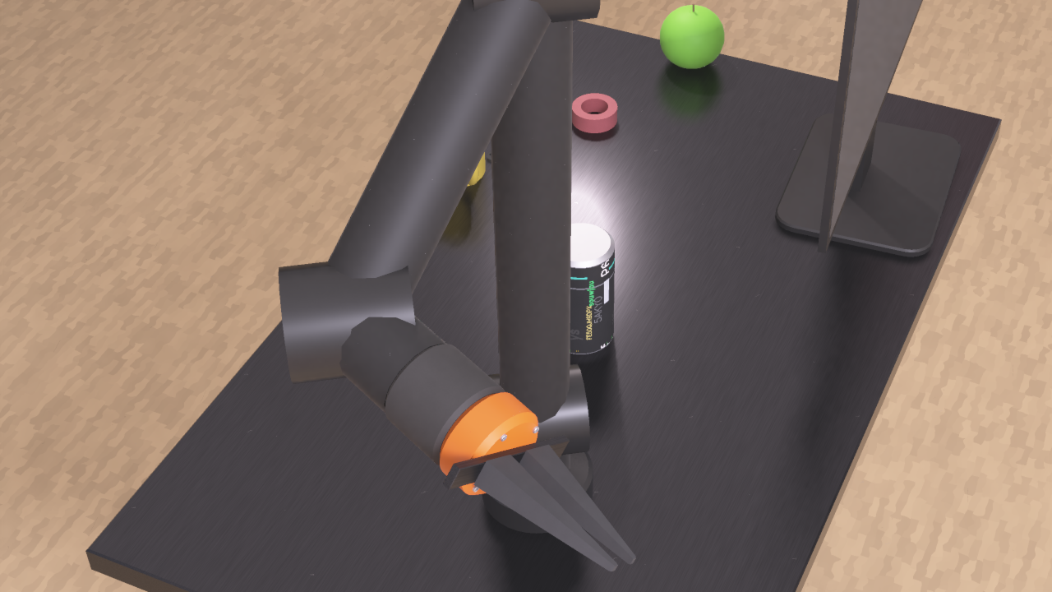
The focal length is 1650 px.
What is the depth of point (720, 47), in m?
1.989
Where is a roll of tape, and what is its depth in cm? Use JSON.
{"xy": [594, 120], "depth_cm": 191.2}
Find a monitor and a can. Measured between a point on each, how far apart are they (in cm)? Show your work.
Monitor: pixel (892, 159), depth ≈ 185.7 cm
Can: pixel (591, 289), depth ≈ 158.6 cm
Gap in the image plane ≈ 37.9 cm
Depth gap = 185.7 - 158.6 = 27.1 cm
Total distance = sqrt(gap in the image plane^2 + depth gap^2) = sqrt(37.9^2 + 27.1^2) = 46.6 cm
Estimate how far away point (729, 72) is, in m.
2.009
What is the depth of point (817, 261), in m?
1.745
